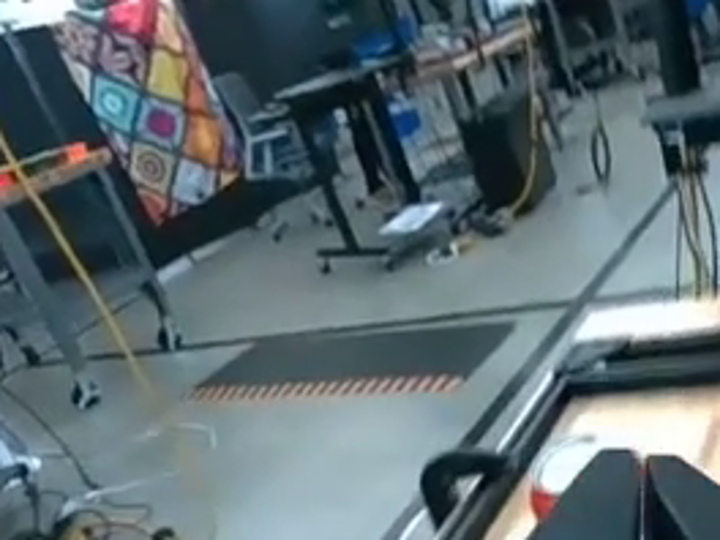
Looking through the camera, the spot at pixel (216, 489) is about two hundred eighty-nine centimetres away.
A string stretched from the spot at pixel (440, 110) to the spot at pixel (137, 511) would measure three hundred five centimetres.
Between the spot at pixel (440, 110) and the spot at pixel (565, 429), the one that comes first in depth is the spot at pixel (565, 429).
